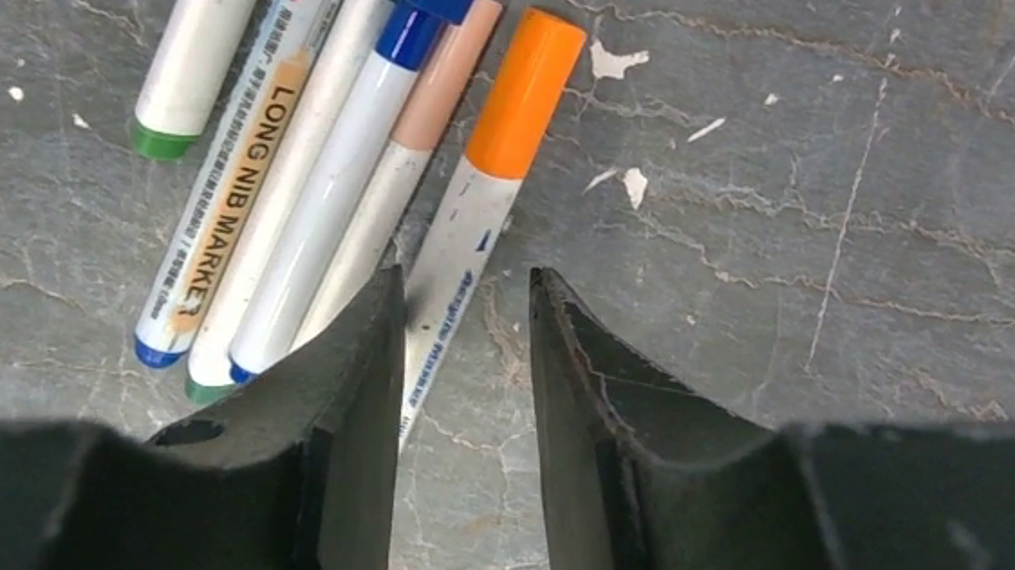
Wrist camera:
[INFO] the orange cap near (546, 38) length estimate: 31 millimeters.
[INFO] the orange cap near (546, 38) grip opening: 11 millimeters.
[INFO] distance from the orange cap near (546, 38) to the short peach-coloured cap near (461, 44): 15 millimeters.
